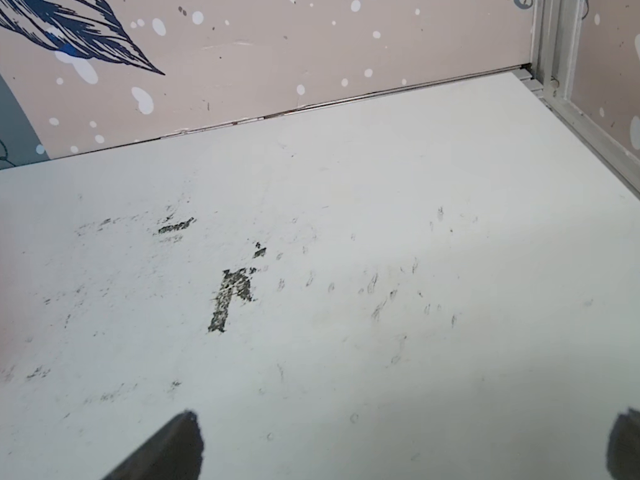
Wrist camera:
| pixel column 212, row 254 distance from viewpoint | 32 centimetres. |
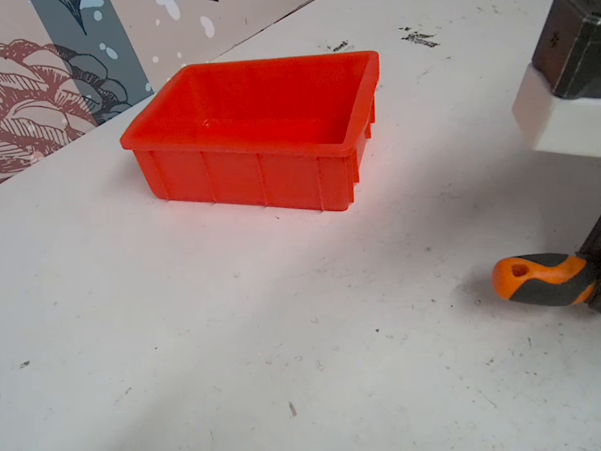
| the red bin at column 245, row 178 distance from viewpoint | 34 centimetres. |
